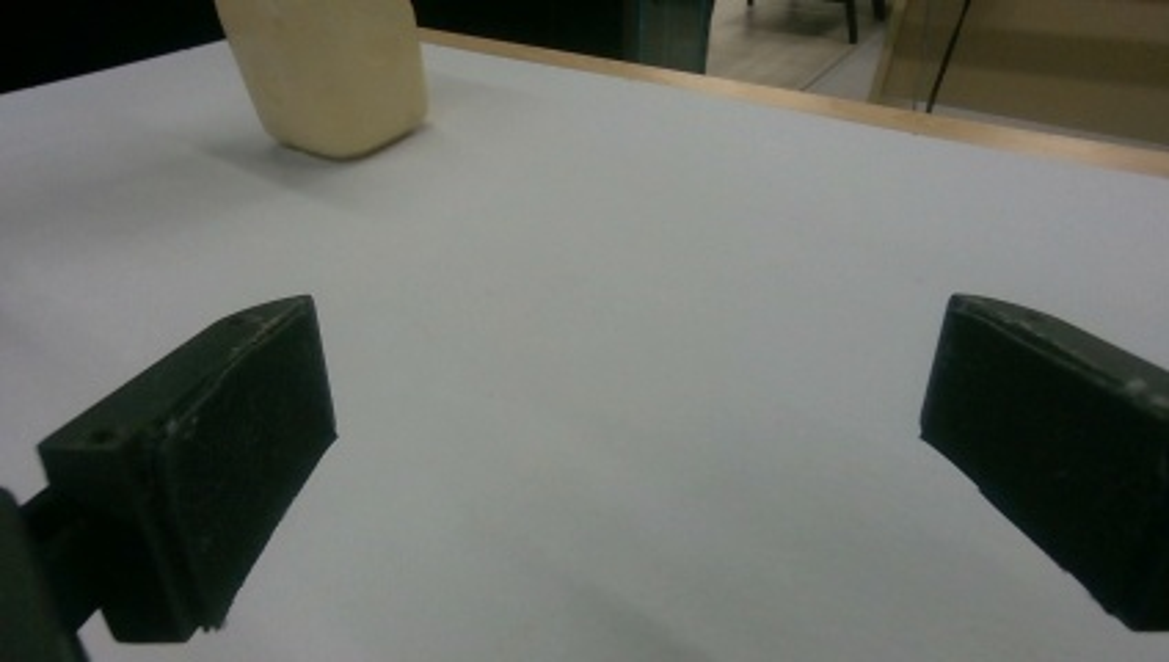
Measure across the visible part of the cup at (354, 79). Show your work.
Real span ≈ 10.1 cm
Edge pixels: (244, 79), (425, 79)
Apparent span = 425 - 244 = 181 px
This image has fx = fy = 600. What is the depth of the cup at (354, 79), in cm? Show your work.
Depth = focal length · real span / apparent span = 600 · 10.1 / 181 = 33.5 cm
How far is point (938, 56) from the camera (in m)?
1.333
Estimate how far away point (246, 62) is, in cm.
33.2
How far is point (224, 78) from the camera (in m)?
0.483
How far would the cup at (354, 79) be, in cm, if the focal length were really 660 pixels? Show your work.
Depth = focal length · real span / apparent span = 660 · 10.1 / 181 = 36.8 cm
